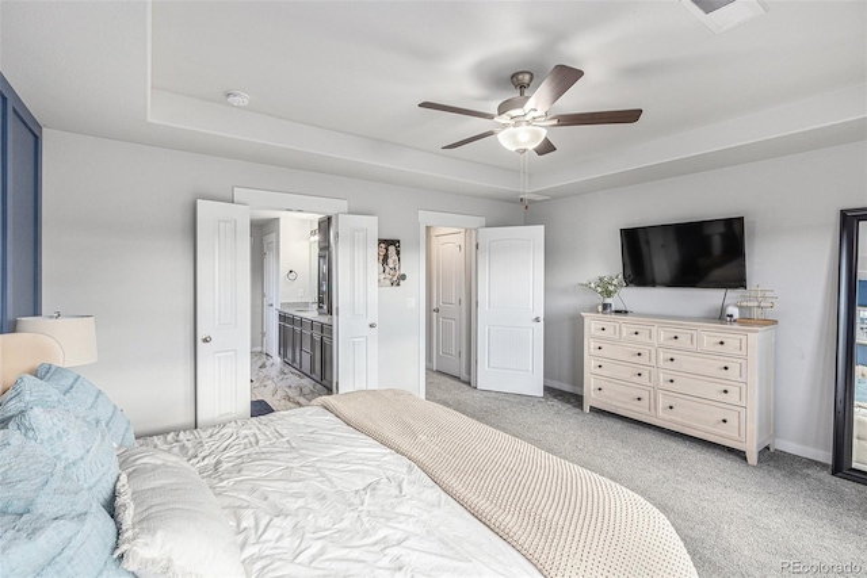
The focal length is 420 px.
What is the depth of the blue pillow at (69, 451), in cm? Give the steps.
Edge pixels: (0, 425), (111, 512)
Real size ≈ 35.8 cm
Size in the image = √((111 − 0)² + (512 − 425)²) = 141 px
Depth = focal length × real size ÷ size in the image = 420 × 35.8 ÷ 141 = 106.6 cm
